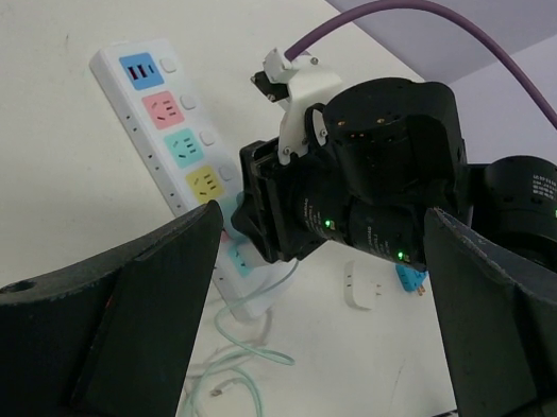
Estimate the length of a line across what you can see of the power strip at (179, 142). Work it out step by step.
Actual size ≈ 28.0 cm
Edge pixels: (122, 43), (263, 286)
Size in pixels = sqrt((263 - 122)^2 + (286 - 43)^2) = 281 px
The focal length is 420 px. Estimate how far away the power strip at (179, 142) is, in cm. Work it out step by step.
Distance = focal length * actual size / size in pixels = 420 * 28.0 / 281 = 41.9 cm
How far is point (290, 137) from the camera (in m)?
0.296
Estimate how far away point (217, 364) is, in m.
0.401
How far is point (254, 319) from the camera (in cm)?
44.6
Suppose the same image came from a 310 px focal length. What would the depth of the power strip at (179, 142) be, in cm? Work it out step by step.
Distance = focal length * actual size / size in pixels = 310 * 28.0 / 281 = 30.9 cm
